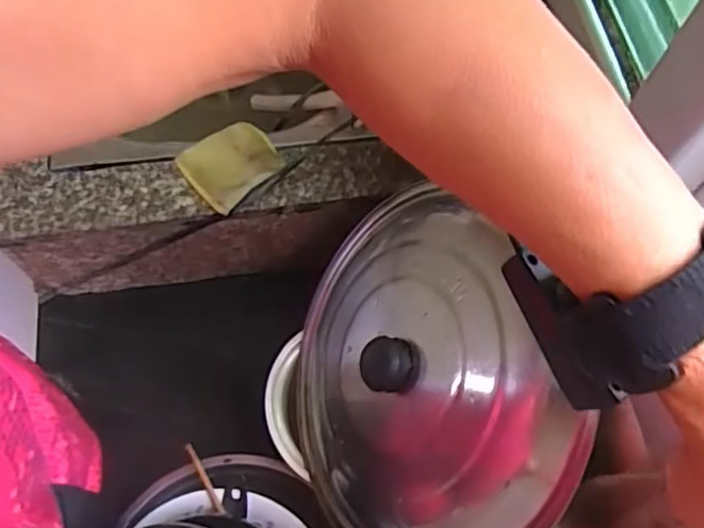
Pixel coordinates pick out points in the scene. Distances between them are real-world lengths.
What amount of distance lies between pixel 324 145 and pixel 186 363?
31.0cm

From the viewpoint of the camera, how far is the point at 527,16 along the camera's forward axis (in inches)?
7.80

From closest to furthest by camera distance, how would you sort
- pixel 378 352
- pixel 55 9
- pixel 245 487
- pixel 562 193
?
pixel 55 9 → pixel 562 193 → pixel 378 352 → pixel 245 487

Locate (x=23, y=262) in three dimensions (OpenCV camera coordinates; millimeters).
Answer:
(-359, -2, 675)

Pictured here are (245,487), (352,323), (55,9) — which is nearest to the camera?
(55,9)

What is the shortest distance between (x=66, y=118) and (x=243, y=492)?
0.514 metres

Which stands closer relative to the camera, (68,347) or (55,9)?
(55,9)

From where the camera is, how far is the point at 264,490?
63.0 cm

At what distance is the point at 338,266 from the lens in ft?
2.080

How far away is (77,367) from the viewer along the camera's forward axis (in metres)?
0.733

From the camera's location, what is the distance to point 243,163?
2.195 feet

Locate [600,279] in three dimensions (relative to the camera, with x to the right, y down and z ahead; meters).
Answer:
(0.078, 0.005, 0.203)

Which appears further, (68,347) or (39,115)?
(68,347)

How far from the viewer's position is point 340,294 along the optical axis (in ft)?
2.024

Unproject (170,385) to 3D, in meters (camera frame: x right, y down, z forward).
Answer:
(-0.216, 0.145, 0.744)

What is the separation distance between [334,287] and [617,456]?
0.305 meters

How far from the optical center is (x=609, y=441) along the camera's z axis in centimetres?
40.3

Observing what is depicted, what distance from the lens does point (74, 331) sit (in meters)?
0.757

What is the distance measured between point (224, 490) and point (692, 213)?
53.4 cm

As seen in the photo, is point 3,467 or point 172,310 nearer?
point 3,467

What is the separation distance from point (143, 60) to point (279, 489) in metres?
0.533

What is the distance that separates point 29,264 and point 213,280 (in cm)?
21.3

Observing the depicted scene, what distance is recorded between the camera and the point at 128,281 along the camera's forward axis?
2.514 ft
